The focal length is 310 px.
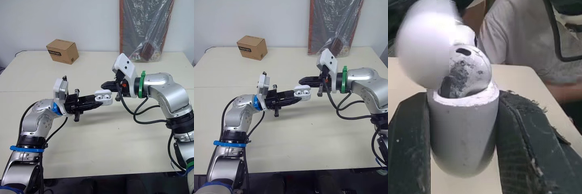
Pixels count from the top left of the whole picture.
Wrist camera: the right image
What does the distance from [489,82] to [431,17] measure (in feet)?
0.079

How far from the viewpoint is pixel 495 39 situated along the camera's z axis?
0.929 meters

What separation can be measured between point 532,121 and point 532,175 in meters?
0.014

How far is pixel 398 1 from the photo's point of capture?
3.88 inches

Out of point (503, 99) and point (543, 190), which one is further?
point (503, 99)

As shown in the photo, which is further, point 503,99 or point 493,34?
point 493,34

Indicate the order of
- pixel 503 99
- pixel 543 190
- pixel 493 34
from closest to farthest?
pixel 543 190 → pixel 503 99 → pixel 493 34

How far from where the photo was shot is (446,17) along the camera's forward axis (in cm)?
8.6

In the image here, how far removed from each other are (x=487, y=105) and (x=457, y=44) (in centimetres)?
1.8

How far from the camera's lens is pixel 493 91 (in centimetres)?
8.3

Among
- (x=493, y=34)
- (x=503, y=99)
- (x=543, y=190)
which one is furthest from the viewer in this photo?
(x=493, y=34)

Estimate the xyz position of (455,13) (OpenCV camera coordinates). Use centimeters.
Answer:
(-0.9, -2.5, 9.1)

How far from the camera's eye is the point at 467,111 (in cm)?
7.8

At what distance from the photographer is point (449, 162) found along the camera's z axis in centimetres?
8.8

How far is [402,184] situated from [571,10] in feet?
0.837

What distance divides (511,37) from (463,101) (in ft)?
2.874

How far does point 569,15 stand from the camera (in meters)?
0.287

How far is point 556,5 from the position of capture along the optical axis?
28.1 centimetres

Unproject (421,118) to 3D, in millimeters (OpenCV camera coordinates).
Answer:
(-15, 5, 75)

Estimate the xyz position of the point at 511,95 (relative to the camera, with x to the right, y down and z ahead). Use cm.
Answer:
(0.7, 0.0, 8.8)

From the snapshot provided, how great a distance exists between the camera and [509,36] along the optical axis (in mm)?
932

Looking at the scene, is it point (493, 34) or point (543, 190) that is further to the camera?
point (493, 34)

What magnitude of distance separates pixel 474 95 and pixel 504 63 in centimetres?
87.4
